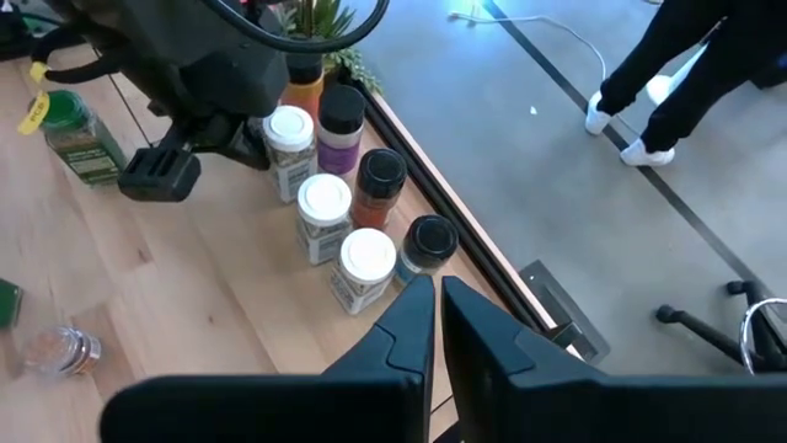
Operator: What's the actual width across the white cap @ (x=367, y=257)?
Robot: 1.8 in.
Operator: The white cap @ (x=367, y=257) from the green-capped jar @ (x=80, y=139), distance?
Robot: 12.5 in.
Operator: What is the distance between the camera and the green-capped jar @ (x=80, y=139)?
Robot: 15.3 in.
